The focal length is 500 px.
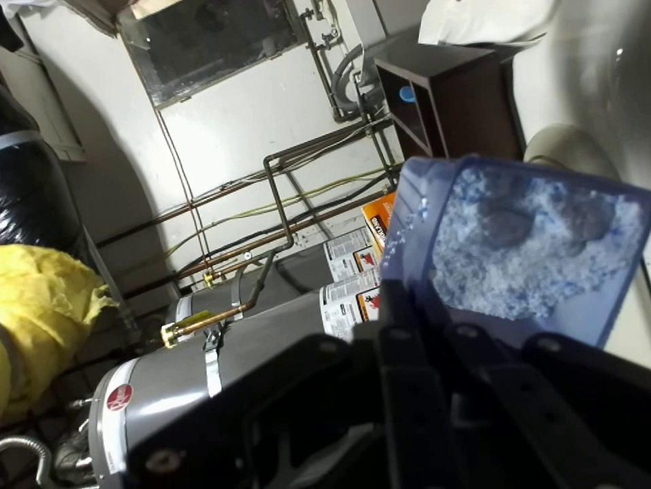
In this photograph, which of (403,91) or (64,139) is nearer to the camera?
(403,91)

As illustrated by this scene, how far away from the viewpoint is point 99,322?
7.201 ft

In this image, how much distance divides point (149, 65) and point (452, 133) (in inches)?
113.62

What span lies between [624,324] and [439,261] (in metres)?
0.21

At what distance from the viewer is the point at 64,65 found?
2.96 m

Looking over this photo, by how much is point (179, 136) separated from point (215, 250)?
2.276 feet

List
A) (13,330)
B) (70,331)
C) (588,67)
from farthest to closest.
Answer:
1. (70,331)
2. (13,330)
3. (588,67)

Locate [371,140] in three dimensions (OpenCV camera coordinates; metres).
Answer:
(0.244, -0.549, 2.631)

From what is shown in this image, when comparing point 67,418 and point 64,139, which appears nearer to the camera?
point 67,418

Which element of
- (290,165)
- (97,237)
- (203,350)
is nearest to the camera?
(203,350)

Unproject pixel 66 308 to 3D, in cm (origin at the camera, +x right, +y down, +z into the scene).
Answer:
(-99.5, 24.6, 189.6)

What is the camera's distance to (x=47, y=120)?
2786mm

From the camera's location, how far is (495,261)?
0.15 metres

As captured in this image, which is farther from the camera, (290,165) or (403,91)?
(290,165)

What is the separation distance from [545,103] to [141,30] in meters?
3.04

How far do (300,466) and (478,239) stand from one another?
82 mm

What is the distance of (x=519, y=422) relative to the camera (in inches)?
3.47

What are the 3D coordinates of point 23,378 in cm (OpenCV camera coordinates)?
(-103.7, 46.0, 169.5)

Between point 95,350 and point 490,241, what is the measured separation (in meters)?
2.72

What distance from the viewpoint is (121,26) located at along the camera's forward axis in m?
2.88

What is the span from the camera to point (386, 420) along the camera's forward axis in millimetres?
88

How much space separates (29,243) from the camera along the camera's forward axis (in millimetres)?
2002

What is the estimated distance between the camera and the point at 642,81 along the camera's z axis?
21.2 centimetres
